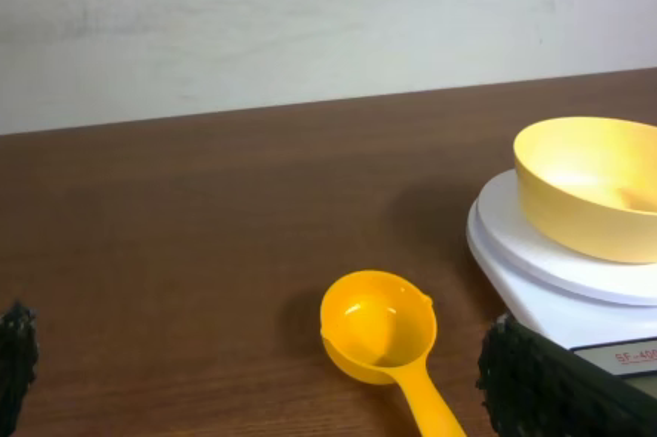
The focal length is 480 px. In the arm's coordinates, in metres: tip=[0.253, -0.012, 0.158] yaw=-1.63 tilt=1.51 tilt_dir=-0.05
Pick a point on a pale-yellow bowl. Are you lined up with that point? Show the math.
Pale-yellow bowl: at (629, 187)
Going straight down, the gripper lands: below the image
Error right in the image ≈ 0.246 m
Error up in the image ≈ 0.221 m
Image right, in the arm's axes = (cos(yaw), sin(yaw)) = (cos(-1.63), sin(-1.63)) = (-0.059, -0.998)
Image up, in the arm's axes = (-sin(yaw), cos(yaw)) = (0.998, -0.059)
Move = error right · image right + error up · image up = 0.246 · (-0.059, -0.998) + 0.221 · (0.998, -0.059) = (0.206, -0.259) m
Goal = tip + move = (0.253, -0.012) + (0.206, -0.259) = (0.459, -0.271) m
Distance to move = √(0.206² + (-0.259)²) = 0.331 m
Lined up (within 0.02 m)? 0.331 ≥ 0.02, so no
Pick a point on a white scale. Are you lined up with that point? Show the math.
White scale: at (642, 317)
Going straight down, the gripper lands: below the image
Error right in the image ≈ 0.199 m
Error up in the image ≈ 0.125 m
Image right, in the arm's axes = (cos(yaw), sin(yaw)) = (cos(-1.63), sin(-1.63)) = (-0.059, -0.998)
Image up, in the arm's axes = (-sin(yaw), cos(yaw)) = (0.998, -0.059)
Move = error right · image right + error up · image up = 0.199 · (-0.059, -0.998) + 0.125 · (0.998, -0.059) = (0.113, -0.206) m
Goal = tip + move = (0.253, -0.012) + (0.113, -0.206) = (0.366, -0.218) m
Distance to move = √(0.113² + (-0.206)²) = 0.235 m
Lined up (within 0.02 m)? 0.235 ≥ 0.02, so no
